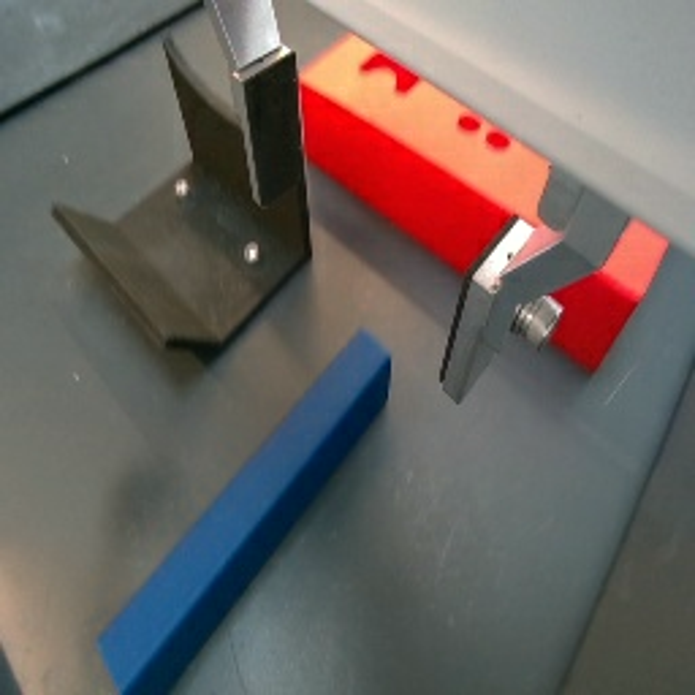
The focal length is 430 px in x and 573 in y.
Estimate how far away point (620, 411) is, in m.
0.23
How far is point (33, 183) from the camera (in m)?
0.33
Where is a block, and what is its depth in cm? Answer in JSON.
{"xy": [180, 606], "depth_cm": 16.1}
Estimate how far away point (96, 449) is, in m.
0.23
